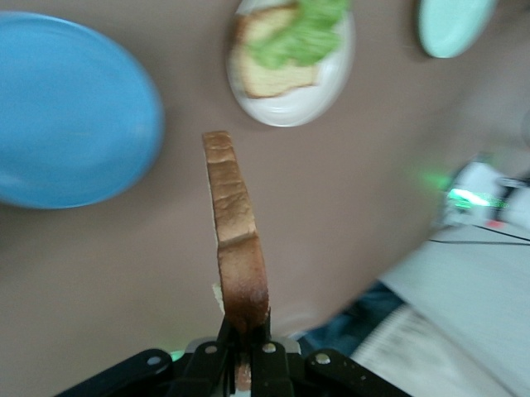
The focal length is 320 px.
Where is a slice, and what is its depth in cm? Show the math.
Pixel: (240, 256)
Edge pixels: (216, 235), (256, 230)
Size in the image = √((256 - 216)² + (235 - 230)²) = 40 px
Real size ≈ 1.6 cm
Distance = focal length · real size / size in the image = 320 · 1.6 / 40 = 12.8 cm
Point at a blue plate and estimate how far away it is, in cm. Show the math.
Pixel: (81, 115)
Edge pixels: (81, 26), (81, 204)
Size in the image = 204 - 26 = 178 px
Real size ≈ 19.6 cm
Distance = focal length · real size / size in the image = 320 · 19.6 / 178 = 35.2 cm
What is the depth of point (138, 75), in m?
0.354
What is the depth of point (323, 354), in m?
0.109
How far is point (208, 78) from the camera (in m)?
0.416
